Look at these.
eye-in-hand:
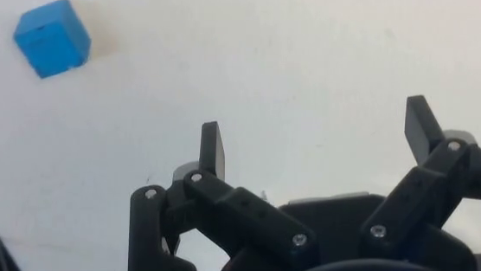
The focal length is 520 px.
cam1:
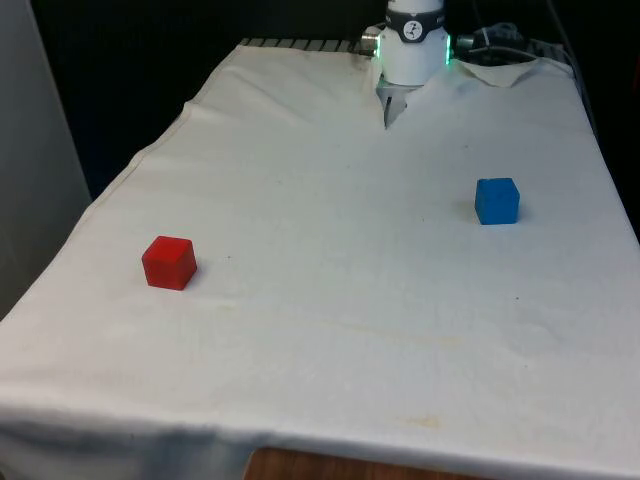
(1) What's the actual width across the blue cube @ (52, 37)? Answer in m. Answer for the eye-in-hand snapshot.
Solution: 0.065 m
